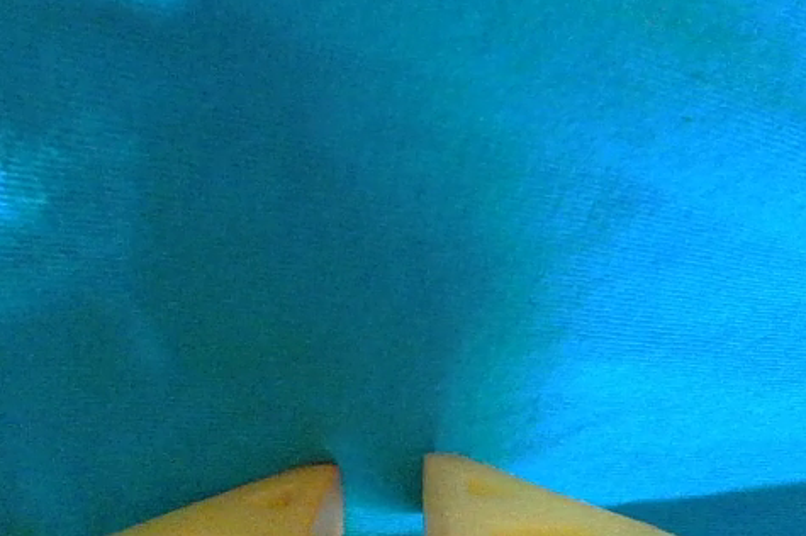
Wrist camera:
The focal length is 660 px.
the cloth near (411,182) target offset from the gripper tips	0.004 metres right, 0.044 metres up, 0.006 metres forward
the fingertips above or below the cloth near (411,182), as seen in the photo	below
